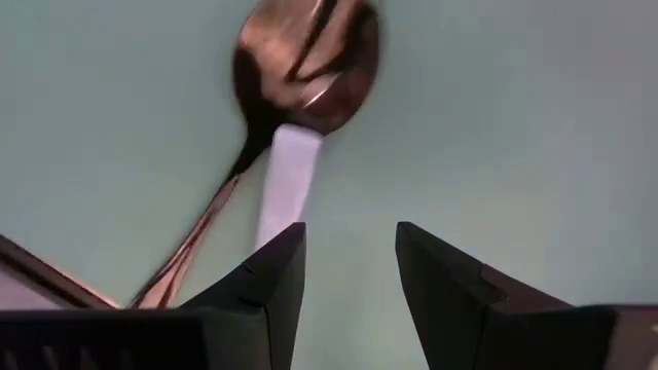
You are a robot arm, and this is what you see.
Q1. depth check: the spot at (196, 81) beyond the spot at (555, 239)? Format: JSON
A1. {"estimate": false}

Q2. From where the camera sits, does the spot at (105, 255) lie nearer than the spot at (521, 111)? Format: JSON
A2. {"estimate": false}

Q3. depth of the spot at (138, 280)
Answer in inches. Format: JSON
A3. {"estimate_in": 5.9}

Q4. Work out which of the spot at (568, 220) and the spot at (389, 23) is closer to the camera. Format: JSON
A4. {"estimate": "spot at (389, 23)"}

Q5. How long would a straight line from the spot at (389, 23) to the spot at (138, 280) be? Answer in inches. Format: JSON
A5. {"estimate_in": 5.8}

